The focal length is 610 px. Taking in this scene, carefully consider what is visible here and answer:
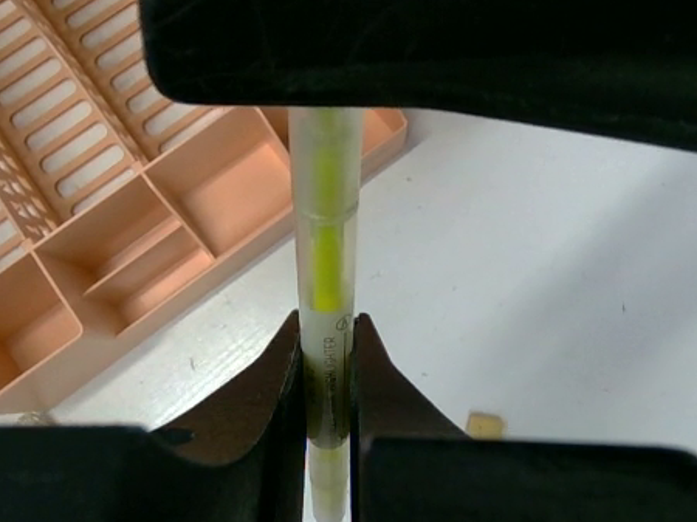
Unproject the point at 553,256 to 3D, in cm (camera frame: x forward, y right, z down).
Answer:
(43.5, 14.8, -0.3)

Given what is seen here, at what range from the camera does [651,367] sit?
41.7cm

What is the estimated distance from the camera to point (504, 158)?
451 mm

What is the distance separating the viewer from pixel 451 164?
452 millimetres

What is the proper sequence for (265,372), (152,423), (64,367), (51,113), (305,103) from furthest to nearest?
(51,113) > (152,423) > (64,367) > (265,372) > (305,103)

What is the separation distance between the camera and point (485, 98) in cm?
6.9

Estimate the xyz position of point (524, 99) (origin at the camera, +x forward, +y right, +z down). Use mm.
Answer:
(69, 20, -19)

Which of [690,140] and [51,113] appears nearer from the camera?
[690,140]

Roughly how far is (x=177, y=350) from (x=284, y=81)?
0.40 meters

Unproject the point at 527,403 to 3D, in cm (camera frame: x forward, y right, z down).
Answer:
(41.6, 12.3, 9.8)

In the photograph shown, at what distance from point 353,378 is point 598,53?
0.06 m

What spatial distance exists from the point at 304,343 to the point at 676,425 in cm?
38.9

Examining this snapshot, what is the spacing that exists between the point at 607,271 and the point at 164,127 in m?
0.35

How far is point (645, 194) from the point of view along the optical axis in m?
0.44

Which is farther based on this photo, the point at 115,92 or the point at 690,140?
the point at 115,92

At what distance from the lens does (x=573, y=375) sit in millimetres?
418

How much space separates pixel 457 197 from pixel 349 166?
37.0 cm

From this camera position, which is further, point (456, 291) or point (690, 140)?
point (456, 291)

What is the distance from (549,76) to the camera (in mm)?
68

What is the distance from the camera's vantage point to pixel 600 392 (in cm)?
41.5

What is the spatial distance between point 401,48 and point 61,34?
0.51 m

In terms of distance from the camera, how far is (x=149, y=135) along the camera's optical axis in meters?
0.46

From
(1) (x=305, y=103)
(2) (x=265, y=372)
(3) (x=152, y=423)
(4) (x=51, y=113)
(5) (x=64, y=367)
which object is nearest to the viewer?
(1) (x=305, y=103)
